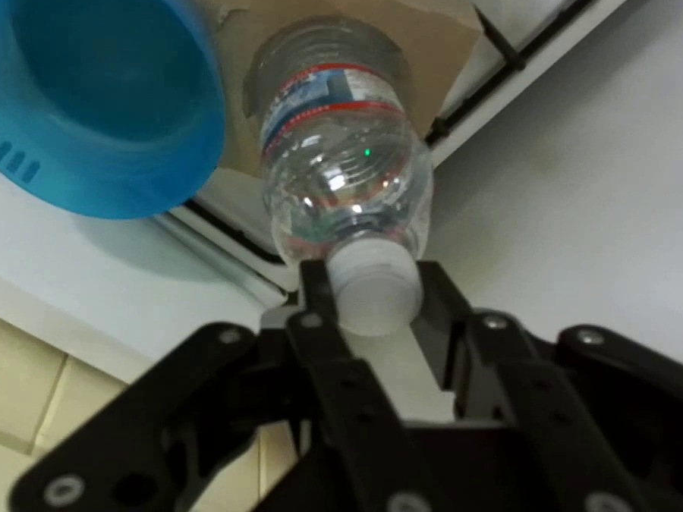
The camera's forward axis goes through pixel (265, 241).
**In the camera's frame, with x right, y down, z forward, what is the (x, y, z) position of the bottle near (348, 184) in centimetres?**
2.6, -1.8, 17.8

